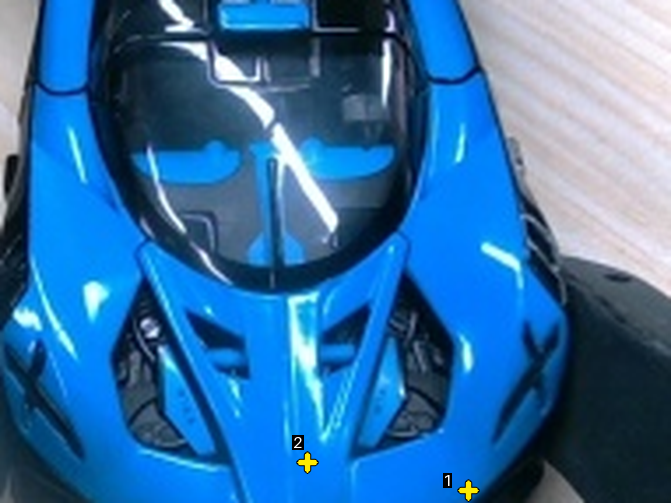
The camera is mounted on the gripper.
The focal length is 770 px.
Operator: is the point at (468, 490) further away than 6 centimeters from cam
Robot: yes
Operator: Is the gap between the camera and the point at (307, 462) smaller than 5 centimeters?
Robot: no
